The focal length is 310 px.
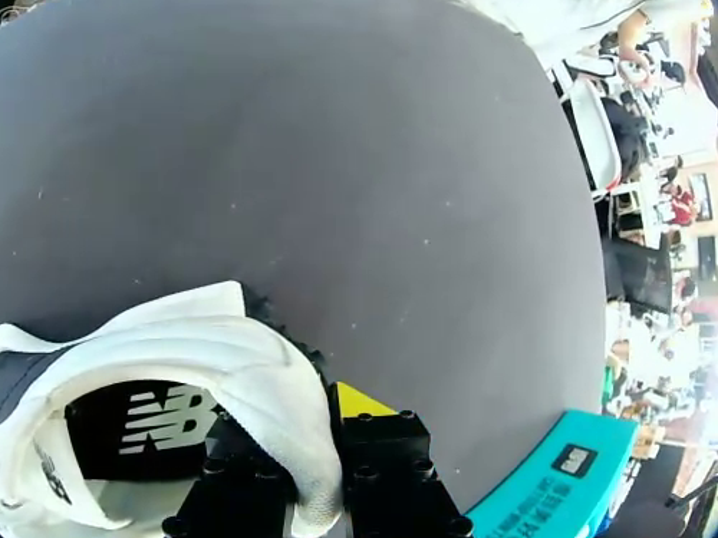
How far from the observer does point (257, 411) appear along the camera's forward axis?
0.248 feet

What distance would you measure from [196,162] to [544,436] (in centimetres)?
51.5

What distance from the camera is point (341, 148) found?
0.663ft

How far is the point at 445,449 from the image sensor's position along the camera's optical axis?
235 millimetres

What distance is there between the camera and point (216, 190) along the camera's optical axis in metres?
0.161

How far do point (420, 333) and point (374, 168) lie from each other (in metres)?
0.127

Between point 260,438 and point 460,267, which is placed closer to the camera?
point 260,438

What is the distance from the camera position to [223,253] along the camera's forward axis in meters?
0.161

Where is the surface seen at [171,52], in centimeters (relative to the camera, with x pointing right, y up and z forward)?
(-12.8, 15.8, 14.5)

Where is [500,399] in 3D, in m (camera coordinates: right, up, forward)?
(0.152, -0.134, 0.273)

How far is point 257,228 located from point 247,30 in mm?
166

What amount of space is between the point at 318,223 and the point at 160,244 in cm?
9.8

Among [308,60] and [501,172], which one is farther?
[501,172]

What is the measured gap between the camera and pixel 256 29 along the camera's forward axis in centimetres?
17.6

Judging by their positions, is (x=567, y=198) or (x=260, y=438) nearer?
(x=260, y=438)

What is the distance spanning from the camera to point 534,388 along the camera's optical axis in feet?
1.015

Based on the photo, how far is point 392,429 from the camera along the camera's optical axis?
0.282ft

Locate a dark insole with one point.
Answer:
[114, 435]

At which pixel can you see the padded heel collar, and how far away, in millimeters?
(300, 441), 74 millimeters
